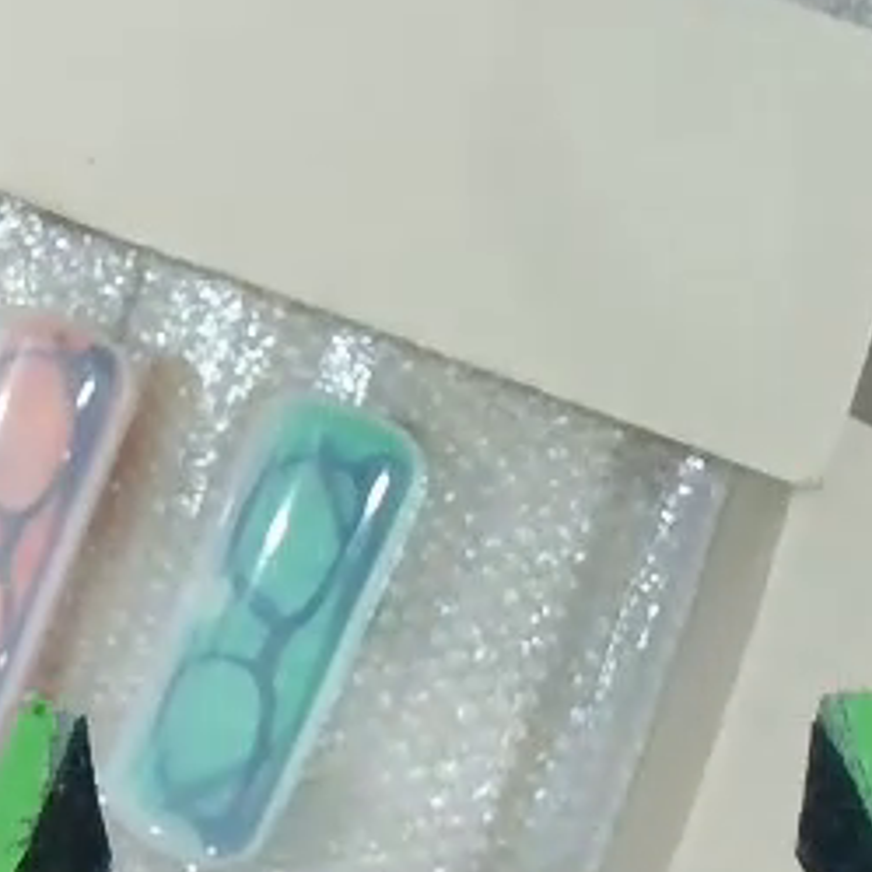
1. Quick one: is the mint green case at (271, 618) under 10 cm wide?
Yes.
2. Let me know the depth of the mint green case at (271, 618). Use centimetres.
Maybe 39.8 cm.
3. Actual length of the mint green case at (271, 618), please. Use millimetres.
Roughly 161 mm.
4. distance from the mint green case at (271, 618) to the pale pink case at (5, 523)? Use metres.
Looks like 0.111 m.
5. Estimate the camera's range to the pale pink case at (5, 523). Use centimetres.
Its depth is about 43.8 cm.
